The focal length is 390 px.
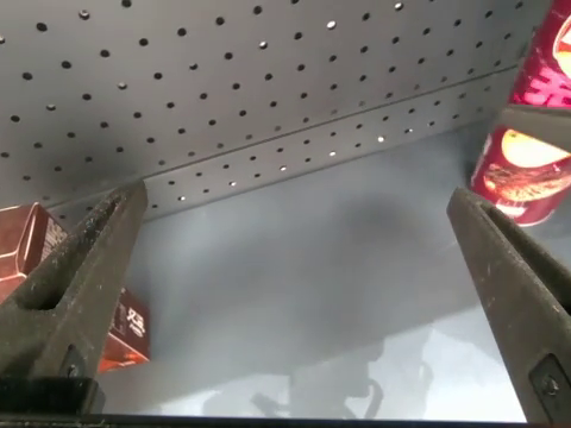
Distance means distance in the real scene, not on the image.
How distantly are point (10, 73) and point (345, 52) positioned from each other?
0.219m

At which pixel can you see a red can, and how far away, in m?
(528, 184), 0.280 m

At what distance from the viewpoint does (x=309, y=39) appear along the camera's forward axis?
266 millimetres

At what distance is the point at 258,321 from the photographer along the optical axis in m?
0.299

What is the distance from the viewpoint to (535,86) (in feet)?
0.773

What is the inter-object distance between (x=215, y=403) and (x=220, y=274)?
0.100 meters

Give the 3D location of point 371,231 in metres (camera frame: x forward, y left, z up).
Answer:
(0.337, -0.074, -0.015)

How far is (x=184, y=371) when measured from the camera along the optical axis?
0.921 feet

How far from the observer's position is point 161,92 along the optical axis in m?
0.263

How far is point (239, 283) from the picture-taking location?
0.318m

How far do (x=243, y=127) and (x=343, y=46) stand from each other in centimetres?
9.6

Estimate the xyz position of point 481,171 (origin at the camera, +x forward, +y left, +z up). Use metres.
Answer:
(0.311, -0.153, 0.033)

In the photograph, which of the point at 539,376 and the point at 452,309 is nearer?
the point at 539,376

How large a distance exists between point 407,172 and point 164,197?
0.225 metres

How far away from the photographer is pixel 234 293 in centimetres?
31.3

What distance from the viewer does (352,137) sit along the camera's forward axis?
35.9 centimetres

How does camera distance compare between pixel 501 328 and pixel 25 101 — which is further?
pixel 25 101

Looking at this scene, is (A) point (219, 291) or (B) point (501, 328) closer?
(B) point (501, 328)
